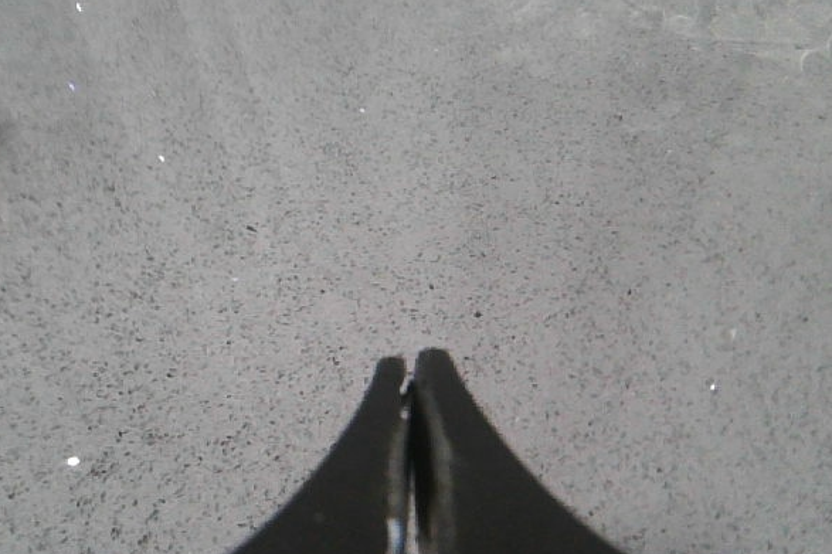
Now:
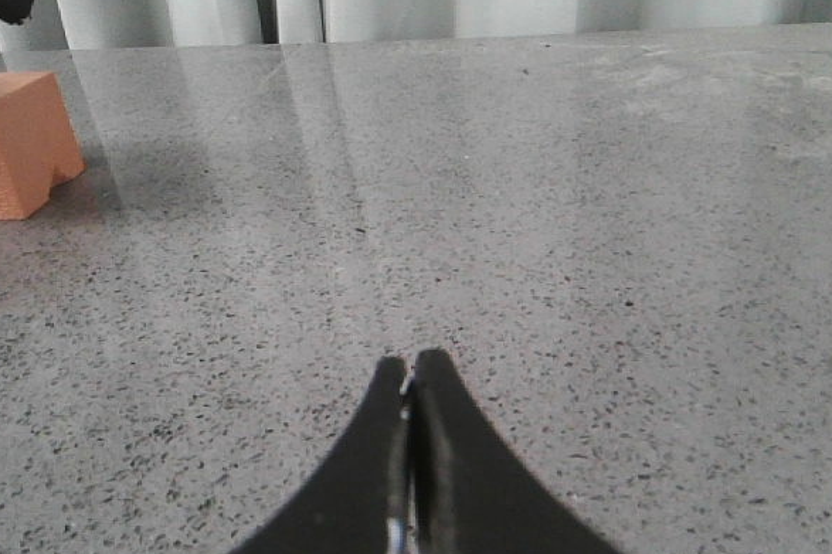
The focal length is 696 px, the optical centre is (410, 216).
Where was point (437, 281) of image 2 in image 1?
[321, 293]
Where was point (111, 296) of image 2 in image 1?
[25, 319]
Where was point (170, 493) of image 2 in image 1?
[114, 531]
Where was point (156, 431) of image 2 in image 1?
[93, 470]
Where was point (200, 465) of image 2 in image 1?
[134, 502]
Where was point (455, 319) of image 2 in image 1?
[337, 338]
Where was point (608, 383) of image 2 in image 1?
hidden
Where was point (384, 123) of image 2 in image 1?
[269, 71]
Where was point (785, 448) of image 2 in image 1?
[571, 460]
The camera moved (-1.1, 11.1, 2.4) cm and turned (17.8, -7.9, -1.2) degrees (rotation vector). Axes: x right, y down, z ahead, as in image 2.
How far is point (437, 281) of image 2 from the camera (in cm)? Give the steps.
Match in image 1: (321, 293)
Lens distortion: small
With the camera's turn undone = (321, 293) rotated by (-17.8, 7.9, 1.2) degrees = (411, 525)
Disparity in y = 525 − 281 = 244 px
Pixels from centre = 525 − 216 = 309 px
Depth = (focal length × move down − pixels from centre × move ahead) ÷ disparity = (696 × 11.1 − 309 × 2.4) ÷ 244 = (7725.6 − 741.6) ÷ 244 = 6984 ÷ 244 = 28.6 cm
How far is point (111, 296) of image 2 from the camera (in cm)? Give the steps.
Match in image 1: (25, 319)
Lens distortion: small
With the camera's turn undone = (25, 319) rotated by (-17.8, 7.9, 1.2) degrees = (109, 536)
Disparity in y = 536 − 296 = 240 px
Pixels from centre = 536 − 216 = 320 px
Depth = (focal length × move down − pixels from centre × move ahead) ÷ disparity = (696 × 11.1 − 320 × 2.4) ÷ 240 = (7725.6 − 768) ÷ 240 = 6957.6 ÷ 240 = 29.0 cm
